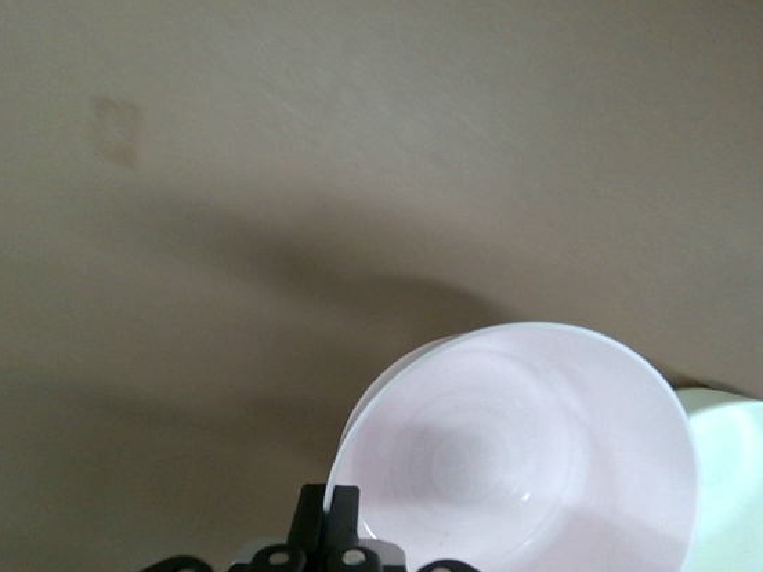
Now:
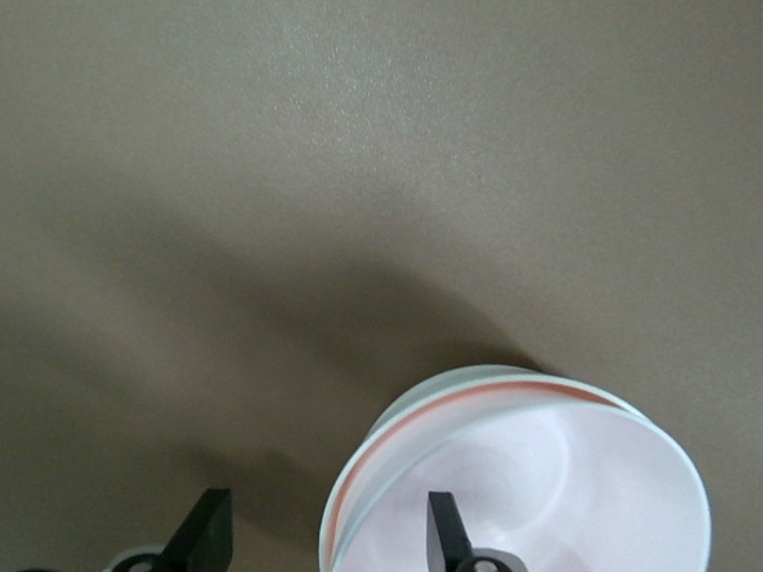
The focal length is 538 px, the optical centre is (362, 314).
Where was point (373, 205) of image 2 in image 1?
[578, 305]
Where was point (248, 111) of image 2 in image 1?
[481, 272]
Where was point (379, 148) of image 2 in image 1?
[574, 268]
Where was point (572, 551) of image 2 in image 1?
out of view
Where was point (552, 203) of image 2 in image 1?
[701, 265]
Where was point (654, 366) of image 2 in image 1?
out of view
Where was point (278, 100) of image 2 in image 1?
[499, 258]
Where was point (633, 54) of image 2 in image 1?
[735, 152]
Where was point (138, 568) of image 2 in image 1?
on the gripper
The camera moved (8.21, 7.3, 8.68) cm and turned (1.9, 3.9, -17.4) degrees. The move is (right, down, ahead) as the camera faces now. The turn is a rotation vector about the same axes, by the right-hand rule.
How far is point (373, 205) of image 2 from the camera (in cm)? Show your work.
Match in image 1: (578, 305)
Lens distortion: small
Corrected for the turn = (578, 305) rotated by (-1.9, -3.9, 17.4) degrees = (528, 381)
Parallax in y = 381 - 205 = 176 px
Pixels from centre = 381 - 314 = 67 px
Depth = (focal length · move down - pixels from centre · move ahead) / parallax = (538 · 7.3 - 67 · 8.68) / 176 = (3927.4 - 581.56) / 176 = 3345.84 / 176 = 19.0 cm
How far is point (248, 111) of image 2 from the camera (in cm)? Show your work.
Match in image 1: (481, 272)
Lens distortion: small
Corrected for the turn = (481, 272) rotated by (-1.9, -3.9, 17.4) degrees = (448, 322)
Parallax in y = 322 - 111 = 211 px
Pixels from centre = 322 - 314 = 8 px
Depth = (focal length · move down - pixels from centre · move ahead) / parallax = (538 · 7.3 - 8 · 8.68) / 211 = (3927.4 - 69.44) / 211 = 3857.96 / 211 = 18.3 cm
